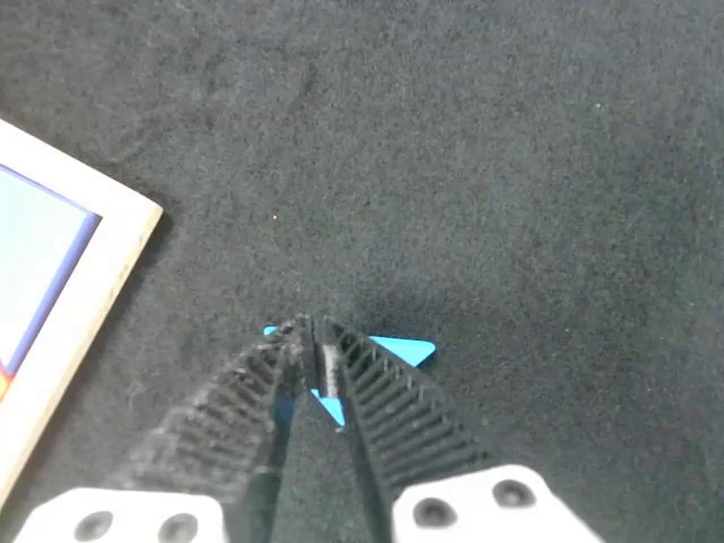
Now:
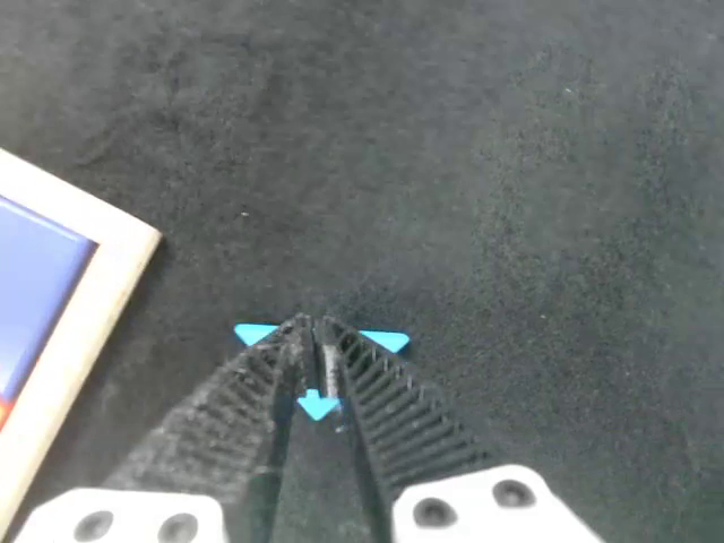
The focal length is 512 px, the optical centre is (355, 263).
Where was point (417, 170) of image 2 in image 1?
[447, 179]
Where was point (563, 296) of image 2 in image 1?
[588, 310]
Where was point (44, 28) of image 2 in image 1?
[82, 26]
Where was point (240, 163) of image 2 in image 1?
[272, 167]
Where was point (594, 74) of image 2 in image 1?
[625, 90]
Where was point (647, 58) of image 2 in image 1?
[677, 77]
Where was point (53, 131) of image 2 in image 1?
[88, 129]
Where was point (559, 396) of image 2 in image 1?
[581, 410]
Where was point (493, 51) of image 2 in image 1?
[526, 64]
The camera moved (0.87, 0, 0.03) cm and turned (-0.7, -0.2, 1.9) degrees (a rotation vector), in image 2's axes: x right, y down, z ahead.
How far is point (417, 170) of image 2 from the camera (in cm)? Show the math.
Match in image 1: (447, 179)
Lens distortion: small
Without the rotation = (447, 179) rotated by (0.7, 0.2, -1.9) degrees = (446, 169)
Parallax in x = 446 - 417 = 29 px
Pixels from centre = 446 - 355 = 91 px
Depth = (focal length * move right - pixels from centre * move ahead) / parallax = (512 * 0.87 - 91 * 0.03) / 29 = (445.44 - 2.73) / 29 = 442.71 / 29 = 15.3 cm
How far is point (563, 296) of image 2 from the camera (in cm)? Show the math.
Match in image 1: (588, 310)
Lens distortion: small
Without the rotation = (588, 310) rotated by (0.7, 0.2, -1.9) degrees = (591, 296)
Parallax in x = 591 - 563 = 28 px
Pixels from centre = 591 - 355 = 236 px
Depth = (focal length * move right - pixels from centre * move ahead) / parallax = (512 * 0.87 - 236 * 0.03) / 28 = (445.44 - 7.08) / 28 = 438.36 / 28 = 15.7 cm
